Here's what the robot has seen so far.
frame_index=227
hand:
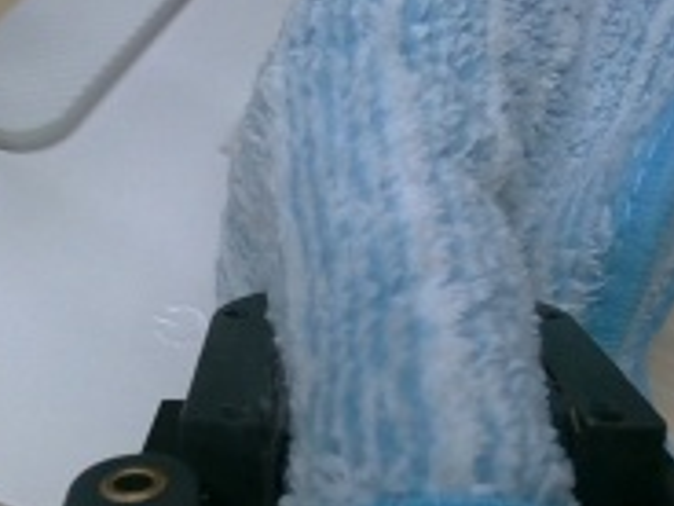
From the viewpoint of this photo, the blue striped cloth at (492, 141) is 9.6 centimetres away.
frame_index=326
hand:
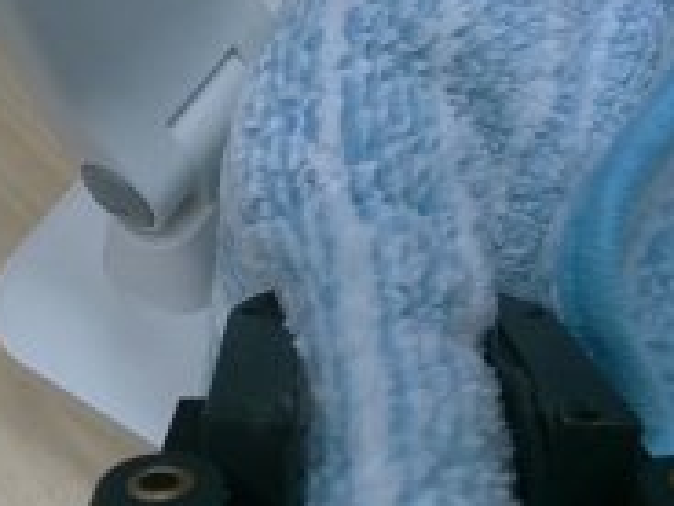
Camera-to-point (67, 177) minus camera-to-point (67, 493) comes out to 3.9 centimetres.
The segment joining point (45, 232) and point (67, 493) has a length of 4.7 centimetres.
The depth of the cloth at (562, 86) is 9.8 centimetres.
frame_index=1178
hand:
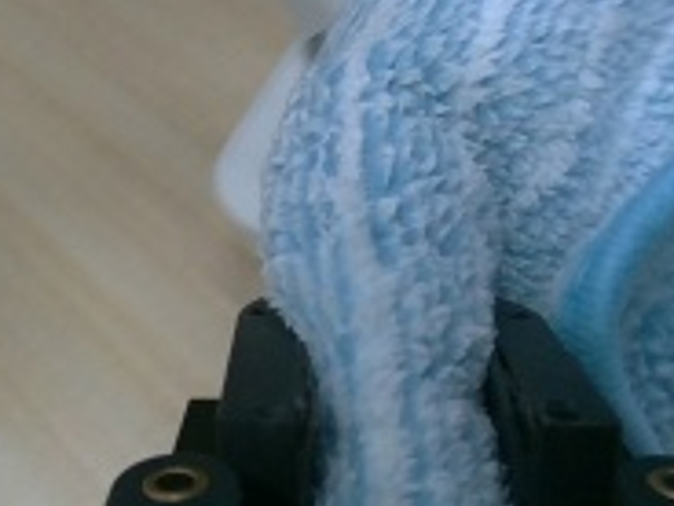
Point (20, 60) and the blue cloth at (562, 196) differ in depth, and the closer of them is the blue cloth at (562, 196).
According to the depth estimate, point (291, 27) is 20.4 centimetres from the camera.
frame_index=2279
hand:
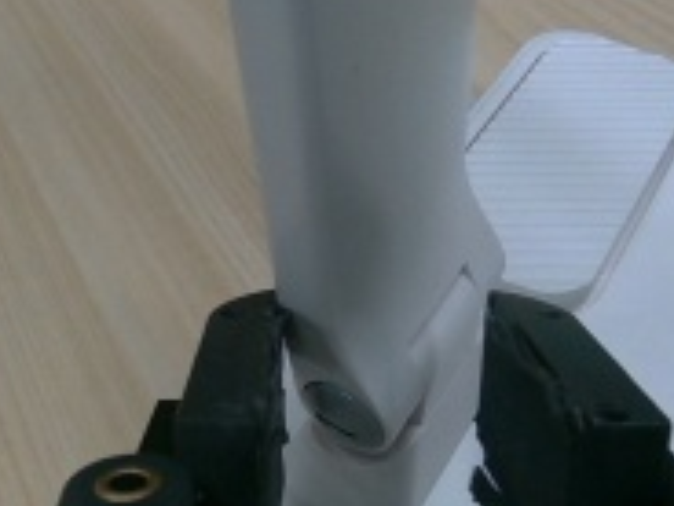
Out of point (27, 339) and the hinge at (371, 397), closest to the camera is the hinge at (371, 397).
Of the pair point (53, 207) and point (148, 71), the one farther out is point (148, 71).
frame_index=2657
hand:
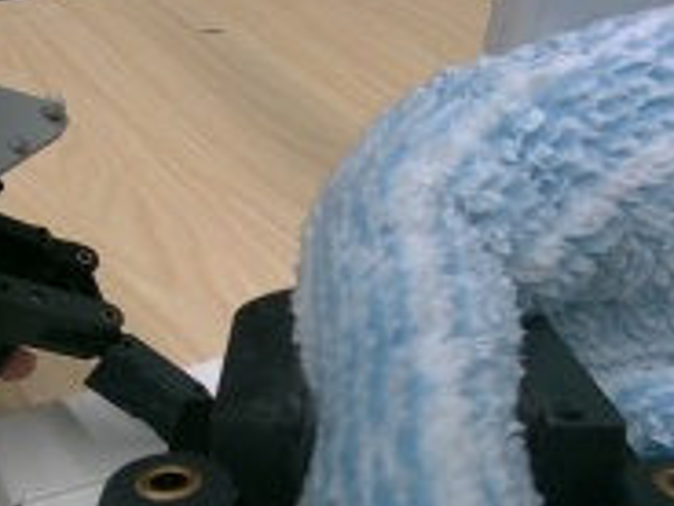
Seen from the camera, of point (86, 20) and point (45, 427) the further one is point (86, 20).
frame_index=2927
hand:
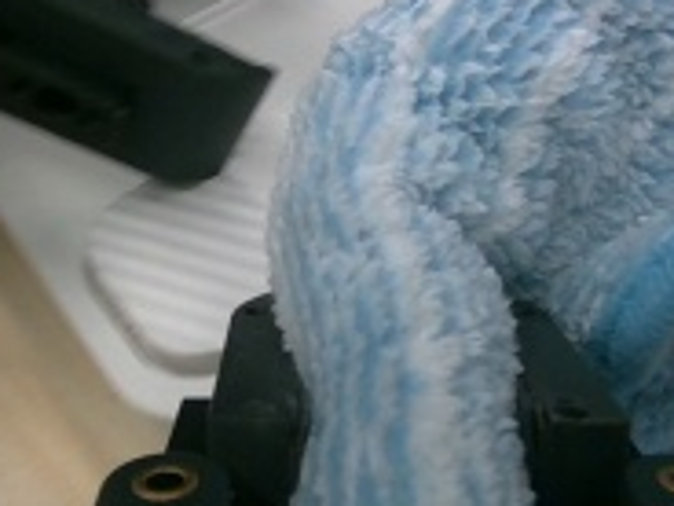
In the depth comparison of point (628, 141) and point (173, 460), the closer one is point (173, 460).
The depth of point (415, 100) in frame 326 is 9.4 centimetres.
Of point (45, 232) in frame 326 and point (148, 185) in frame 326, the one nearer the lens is point (148, 185) in frame 326.
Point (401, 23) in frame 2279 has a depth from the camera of 7.4 centimetres.
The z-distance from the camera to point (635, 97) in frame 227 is 10.5 centimetres.
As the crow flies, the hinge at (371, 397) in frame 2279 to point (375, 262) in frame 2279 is 1.7 centimetres.
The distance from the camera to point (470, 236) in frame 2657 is 8.7 centimetres.
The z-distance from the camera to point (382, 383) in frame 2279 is 9.4 centimetres.
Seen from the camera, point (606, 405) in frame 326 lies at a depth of 7.1 centimetres.
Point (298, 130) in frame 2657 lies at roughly 43.9 centimetres from the camera.
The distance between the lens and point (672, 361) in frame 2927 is 9.9 centimetres.
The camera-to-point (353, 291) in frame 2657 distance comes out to 8.3 centimetres.
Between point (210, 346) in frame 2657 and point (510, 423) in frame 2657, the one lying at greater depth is point (210, 346) in frame 2657.
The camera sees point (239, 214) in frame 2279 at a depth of 19.4 centimetres.
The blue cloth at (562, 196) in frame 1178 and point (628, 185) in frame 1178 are 0.8 centimetres apart.
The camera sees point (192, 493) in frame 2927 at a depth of 6.7 centimetres.
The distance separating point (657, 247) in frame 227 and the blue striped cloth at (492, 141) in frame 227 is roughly 2.6 centimetres.
